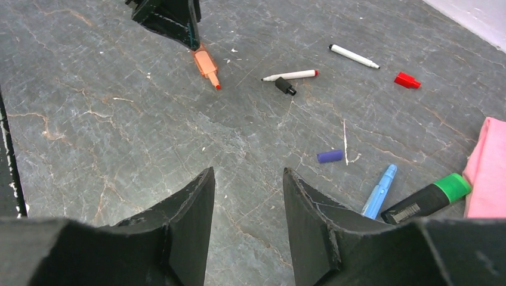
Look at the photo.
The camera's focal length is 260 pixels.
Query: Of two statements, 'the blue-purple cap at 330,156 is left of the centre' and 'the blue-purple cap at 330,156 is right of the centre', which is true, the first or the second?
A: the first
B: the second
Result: B
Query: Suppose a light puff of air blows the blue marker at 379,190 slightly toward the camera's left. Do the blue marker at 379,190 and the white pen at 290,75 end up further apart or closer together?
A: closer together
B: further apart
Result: A
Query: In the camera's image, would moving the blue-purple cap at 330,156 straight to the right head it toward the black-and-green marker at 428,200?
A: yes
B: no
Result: A
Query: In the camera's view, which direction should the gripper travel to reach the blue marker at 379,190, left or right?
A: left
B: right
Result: B
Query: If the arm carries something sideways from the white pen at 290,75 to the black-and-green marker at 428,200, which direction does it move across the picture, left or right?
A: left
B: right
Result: B
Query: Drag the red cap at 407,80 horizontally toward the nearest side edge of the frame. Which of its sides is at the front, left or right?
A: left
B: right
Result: B
